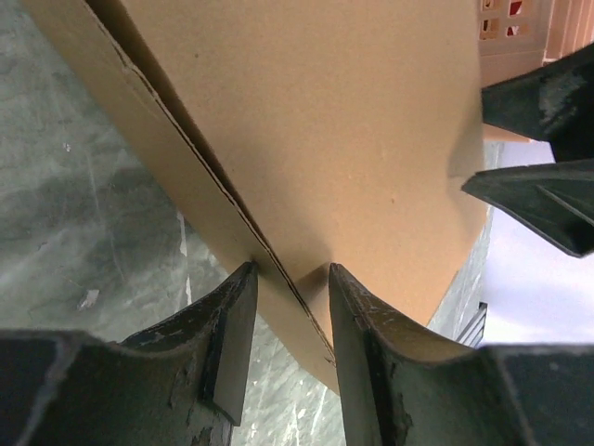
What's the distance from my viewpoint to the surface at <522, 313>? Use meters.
0.680 meters.

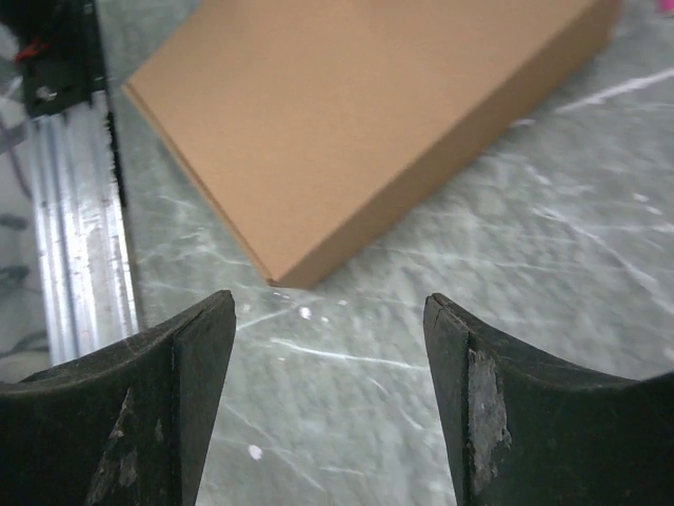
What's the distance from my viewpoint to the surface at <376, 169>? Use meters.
0.229 meters.

